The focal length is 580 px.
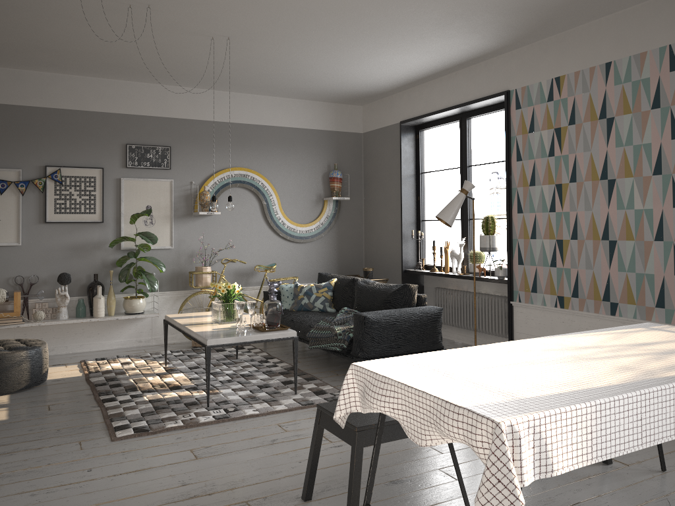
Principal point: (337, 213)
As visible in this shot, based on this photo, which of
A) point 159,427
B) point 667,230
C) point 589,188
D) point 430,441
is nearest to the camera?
point 430,441

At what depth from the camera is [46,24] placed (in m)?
4.76

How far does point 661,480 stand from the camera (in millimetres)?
2989

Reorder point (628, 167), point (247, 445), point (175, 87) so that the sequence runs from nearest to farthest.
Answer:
point (247, 445) → point (628, 167) → point (175, 87)

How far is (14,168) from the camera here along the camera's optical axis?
6.05 meters

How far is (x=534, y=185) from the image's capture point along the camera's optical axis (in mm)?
5348

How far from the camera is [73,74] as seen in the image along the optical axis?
6.32 m

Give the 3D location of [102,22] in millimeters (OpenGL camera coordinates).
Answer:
(-1911, 1550, -4744)

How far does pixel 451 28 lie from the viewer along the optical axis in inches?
195

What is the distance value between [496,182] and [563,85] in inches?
1790

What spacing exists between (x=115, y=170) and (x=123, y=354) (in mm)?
2013

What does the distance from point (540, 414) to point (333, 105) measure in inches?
259

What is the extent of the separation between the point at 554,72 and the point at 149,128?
172 inches

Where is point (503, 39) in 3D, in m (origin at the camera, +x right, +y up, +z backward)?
(1.49, 1.57, -5.25)

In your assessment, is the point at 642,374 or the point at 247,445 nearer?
the point at 642,374

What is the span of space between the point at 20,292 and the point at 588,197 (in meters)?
5.51

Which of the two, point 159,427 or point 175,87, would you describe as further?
point 175,87

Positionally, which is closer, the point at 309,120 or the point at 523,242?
the point at 523,242

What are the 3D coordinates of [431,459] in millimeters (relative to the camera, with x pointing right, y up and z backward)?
(529, -1388, -3285)

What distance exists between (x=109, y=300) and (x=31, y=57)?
2.56 metres

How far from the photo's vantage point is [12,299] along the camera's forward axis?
601 centimetres

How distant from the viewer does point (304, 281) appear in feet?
24.9

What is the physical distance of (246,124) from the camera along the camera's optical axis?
23.8 ft
